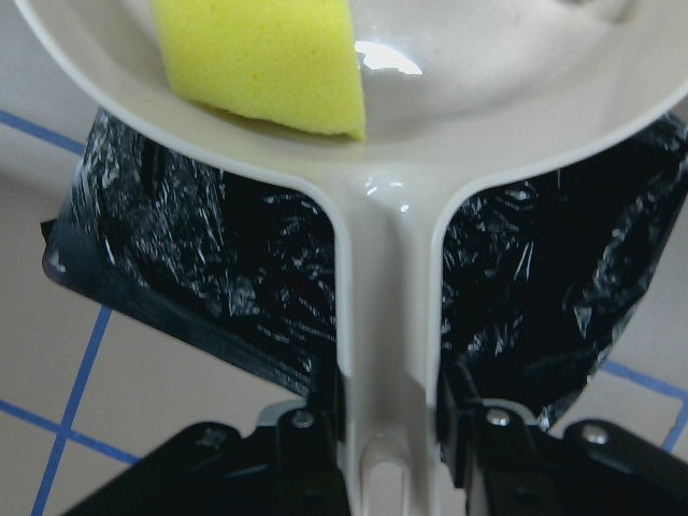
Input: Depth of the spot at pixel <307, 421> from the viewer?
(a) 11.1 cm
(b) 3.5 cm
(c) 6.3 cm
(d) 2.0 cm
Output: a
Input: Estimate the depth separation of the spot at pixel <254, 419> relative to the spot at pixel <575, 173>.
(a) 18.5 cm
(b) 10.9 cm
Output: b
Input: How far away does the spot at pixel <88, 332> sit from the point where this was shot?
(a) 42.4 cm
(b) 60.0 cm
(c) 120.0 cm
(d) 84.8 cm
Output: a
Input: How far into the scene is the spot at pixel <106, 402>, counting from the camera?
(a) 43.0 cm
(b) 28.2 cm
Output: a
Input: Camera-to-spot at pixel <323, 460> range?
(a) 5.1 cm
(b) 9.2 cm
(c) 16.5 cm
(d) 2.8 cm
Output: b
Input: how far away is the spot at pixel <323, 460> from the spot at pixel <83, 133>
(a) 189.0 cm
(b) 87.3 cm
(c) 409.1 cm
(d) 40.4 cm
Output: d
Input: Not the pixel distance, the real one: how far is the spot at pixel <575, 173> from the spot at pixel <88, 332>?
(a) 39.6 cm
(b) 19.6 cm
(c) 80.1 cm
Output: a
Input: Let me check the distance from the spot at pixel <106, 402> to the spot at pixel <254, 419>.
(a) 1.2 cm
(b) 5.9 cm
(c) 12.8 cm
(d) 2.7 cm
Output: c
